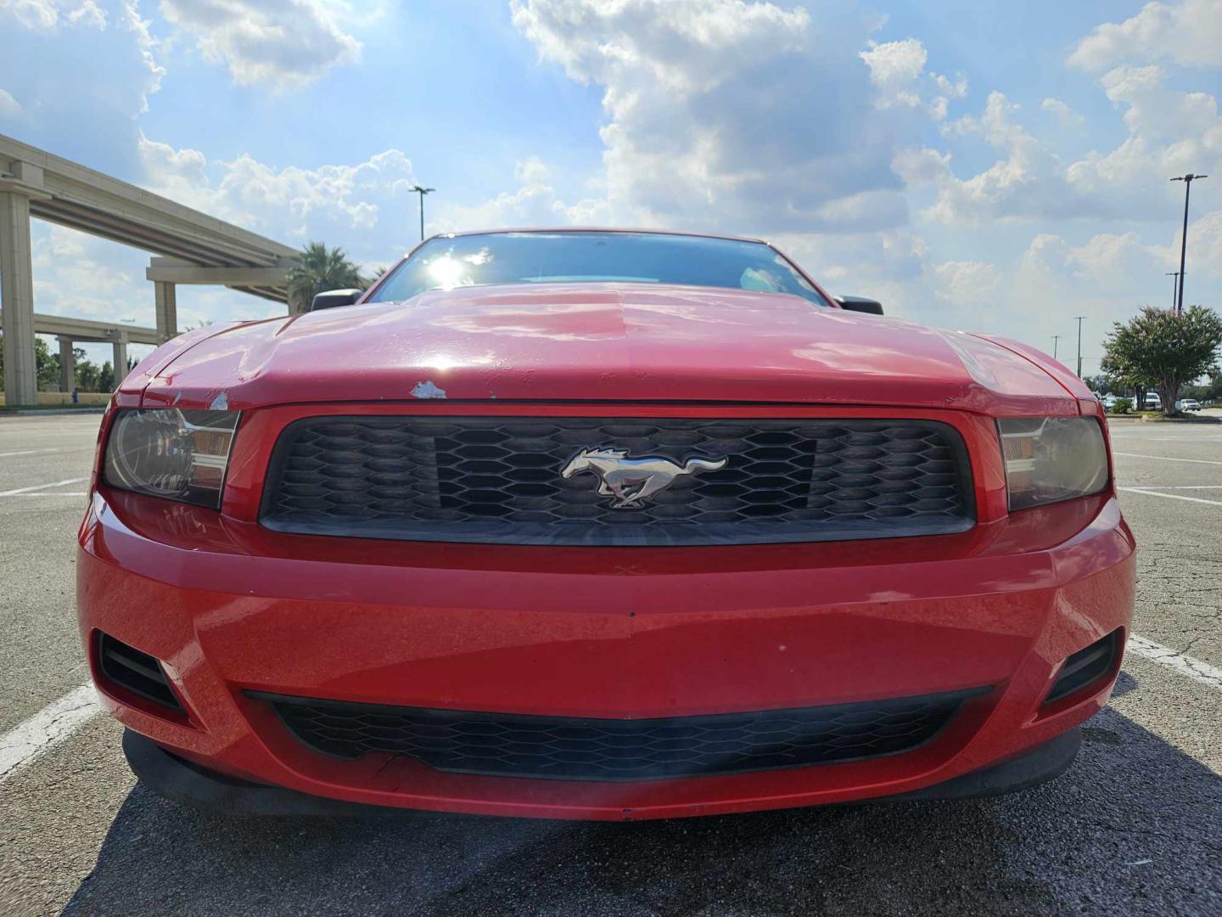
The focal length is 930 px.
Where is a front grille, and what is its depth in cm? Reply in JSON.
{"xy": [619, 738], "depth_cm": 153.1}
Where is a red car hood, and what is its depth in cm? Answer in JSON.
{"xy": [599, 350], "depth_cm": 165.0}
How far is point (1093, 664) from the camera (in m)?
1.694
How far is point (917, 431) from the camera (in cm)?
169.2
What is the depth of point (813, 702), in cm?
148.5
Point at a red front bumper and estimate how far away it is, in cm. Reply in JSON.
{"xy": [597, 644], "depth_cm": 144.0}
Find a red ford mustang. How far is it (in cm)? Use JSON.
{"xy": [597, 545], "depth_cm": 153.9}
